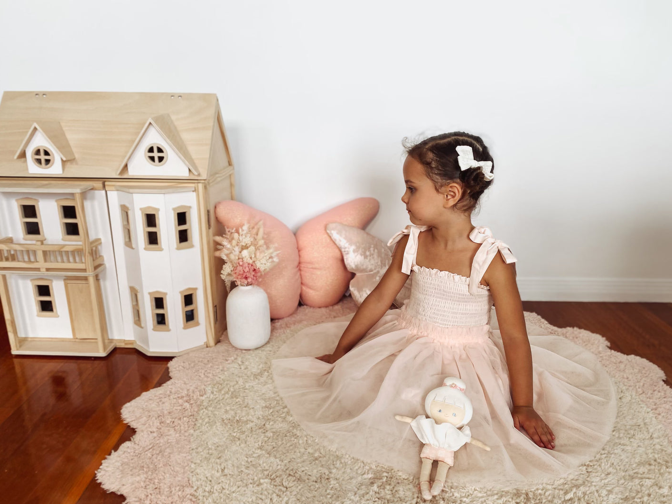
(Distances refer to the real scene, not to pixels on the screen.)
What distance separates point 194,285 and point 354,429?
74 centimetres

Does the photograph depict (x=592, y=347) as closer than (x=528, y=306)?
Yes

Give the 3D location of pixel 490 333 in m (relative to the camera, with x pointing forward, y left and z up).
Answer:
(1.46, -0.45, -0.24)

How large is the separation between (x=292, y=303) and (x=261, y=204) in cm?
47

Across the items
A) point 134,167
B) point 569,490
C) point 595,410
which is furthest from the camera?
point 134,167

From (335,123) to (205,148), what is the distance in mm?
616

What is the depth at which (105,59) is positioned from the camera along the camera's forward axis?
1921mm

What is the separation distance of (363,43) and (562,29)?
0.76 metres

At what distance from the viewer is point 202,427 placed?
1.25 m

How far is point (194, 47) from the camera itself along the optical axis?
74.9 inches

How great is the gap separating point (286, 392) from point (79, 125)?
107 centimetres

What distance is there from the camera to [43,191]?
1475 millimetres

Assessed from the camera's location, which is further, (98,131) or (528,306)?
(528,306)

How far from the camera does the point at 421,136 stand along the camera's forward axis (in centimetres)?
196

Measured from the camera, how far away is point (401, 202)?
209cm

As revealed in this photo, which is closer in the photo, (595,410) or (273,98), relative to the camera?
(595,410)

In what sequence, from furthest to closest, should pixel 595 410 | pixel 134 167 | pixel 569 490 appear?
pixel 134 167
pixel 595 410
pixel 569 490

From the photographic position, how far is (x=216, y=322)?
5.60 ft

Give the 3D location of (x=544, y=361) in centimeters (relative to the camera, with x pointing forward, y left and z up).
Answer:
(145, -61, -32)

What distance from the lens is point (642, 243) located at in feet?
6.98

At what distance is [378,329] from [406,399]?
30cm

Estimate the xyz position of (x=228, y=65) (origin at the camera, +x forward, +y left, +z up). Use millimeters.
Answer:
(1924, 418, 722)

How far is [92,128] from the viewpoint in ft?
5.18
